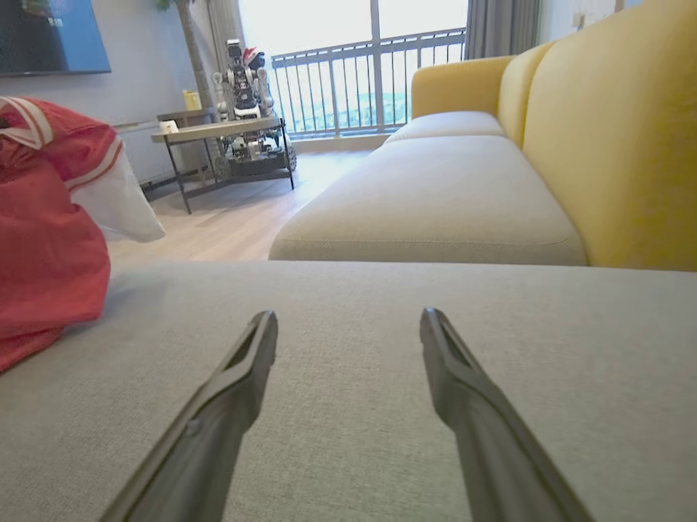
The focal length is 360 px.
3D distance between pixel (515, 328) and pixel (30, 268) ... 44.2 centimetres
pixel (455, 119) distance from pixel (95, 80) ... 251.5 centimetres
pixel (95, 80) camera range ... 258.7 centimetres
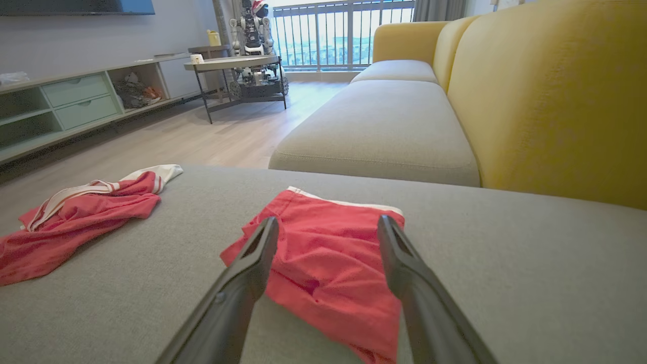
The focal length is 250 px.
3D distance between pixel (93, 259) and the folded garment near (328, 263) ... 32.9 centimetres
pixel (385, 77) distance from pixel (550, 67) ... 134.2 centimetres
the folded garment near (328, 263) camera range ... 20.5 centimetres
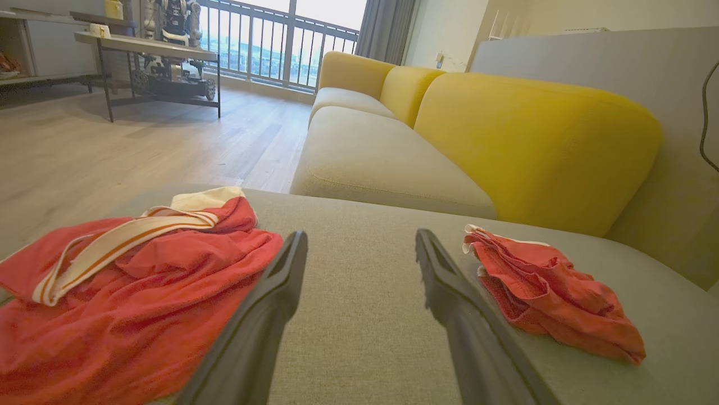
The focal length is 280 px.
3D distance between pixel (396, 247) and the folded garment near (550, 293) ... 18.1 centimetres
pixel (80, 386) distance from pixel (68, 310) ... 9.3 centimetres
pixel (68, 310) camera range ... 20.7 centimetres
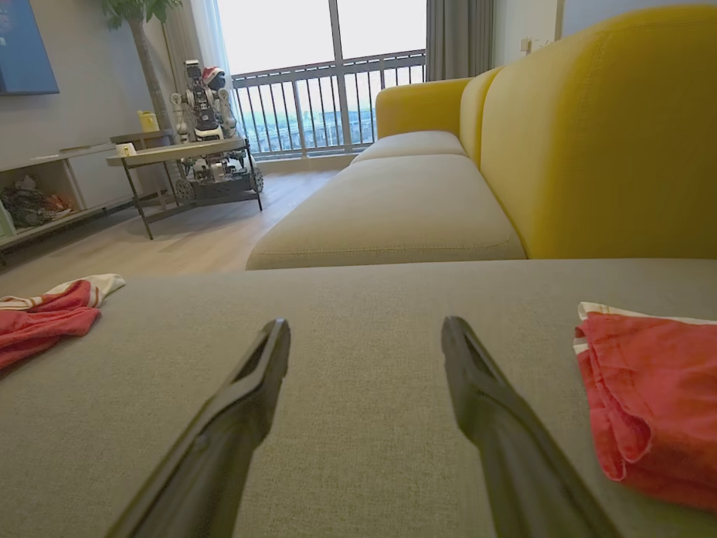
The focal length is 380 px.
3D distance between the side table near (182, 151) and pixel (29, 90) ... 124.4 centimetres
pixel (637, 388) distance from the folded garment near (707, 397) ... 3.4 centimetres
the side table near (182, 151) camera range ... 215.0 centimetres
